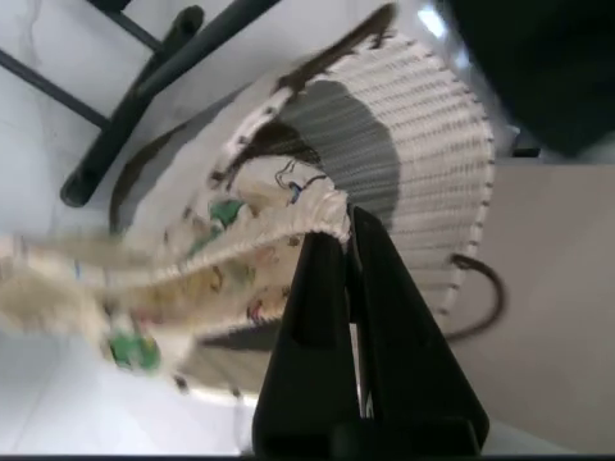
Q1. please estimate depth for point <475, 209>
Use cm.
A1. 54 cm

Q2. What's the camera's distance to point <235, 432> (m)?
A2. 0.84 m

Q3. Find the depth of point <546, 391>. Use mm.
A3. 1033 mm

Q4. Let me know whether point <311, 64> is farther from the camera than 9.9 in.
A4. Yes

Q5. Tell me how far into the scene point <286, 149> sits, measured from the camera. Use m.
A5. 0.77 m

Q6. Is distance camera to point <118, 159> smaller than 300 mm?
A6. No

